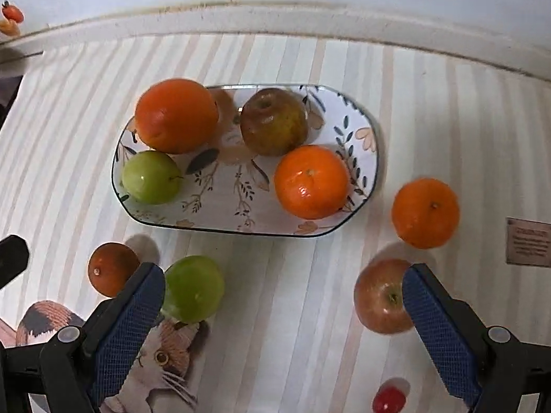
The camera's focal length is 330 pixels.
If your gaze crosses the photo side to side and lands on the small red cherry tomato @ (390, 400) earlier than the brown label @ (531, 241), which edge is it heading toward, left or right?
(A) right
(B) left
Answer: (A) right
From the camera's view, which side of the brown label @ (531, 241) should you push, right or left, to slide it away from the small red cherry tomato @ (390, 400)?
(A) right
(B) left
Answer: (B) left
